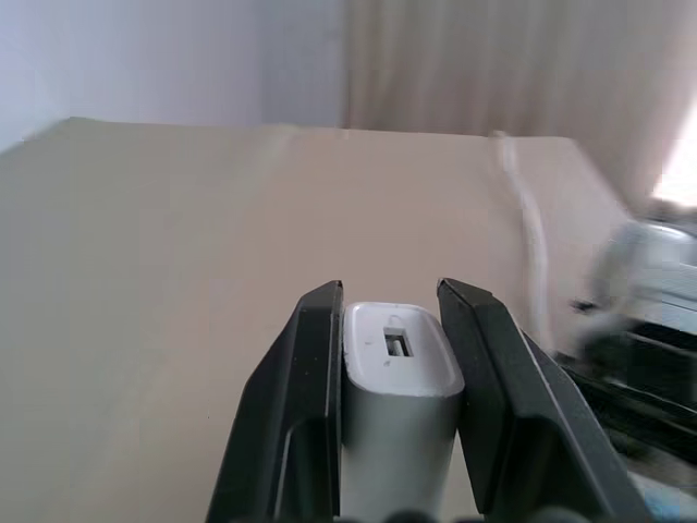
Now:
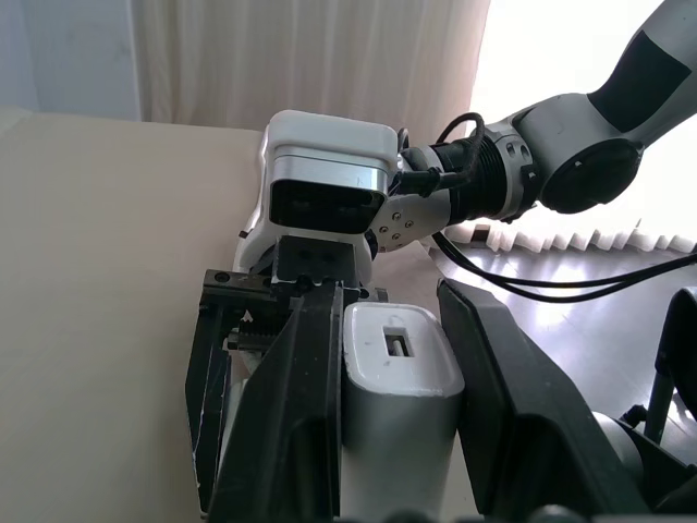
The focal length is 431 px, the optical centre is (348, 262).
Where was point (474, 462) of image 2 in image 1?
on the gripper
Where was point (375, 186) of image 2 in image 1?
out of view
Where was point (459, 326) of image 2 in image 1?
on the gripper
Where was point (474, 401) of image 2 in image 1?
on the gripper
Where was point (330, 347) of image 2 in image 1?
on the gripper
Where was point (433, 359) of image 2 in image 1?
on the gripper
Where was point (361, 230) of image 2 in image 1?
out of view
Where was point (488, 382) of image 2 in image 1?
on the gripper
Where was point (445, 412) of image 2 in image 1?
on the gripper
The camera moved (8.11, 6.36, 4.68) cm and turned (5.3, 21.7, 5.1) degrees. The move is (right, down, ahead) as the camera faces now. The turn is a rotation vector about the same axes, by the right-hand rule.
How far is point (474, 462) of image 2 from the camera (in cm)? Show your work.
Same point in image 1: it moves with the camera, so can't triangulate
Depth by eye ≈ 7.2 cm
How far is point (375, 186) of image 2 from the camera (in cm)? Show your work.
Same point in image 1: out of view, so can't triangulate
Depth by eye ≈ 14.7 cm
